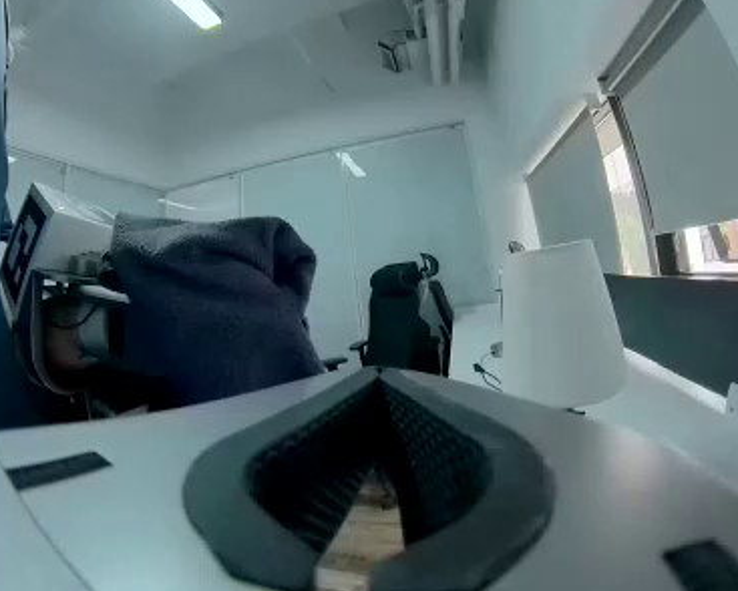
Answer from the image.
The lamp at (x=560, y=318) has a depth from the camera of 0.30 metres.
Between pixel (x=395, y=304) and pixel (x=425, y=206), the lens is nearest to pixel (x=395, y=304).
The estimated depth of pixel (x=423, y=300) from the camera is 2.33 metres.
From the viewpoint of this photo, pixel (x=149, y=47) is 2.22 metres away.
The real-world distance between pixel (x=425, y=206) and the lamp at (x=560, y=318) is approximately 2.66 metres.
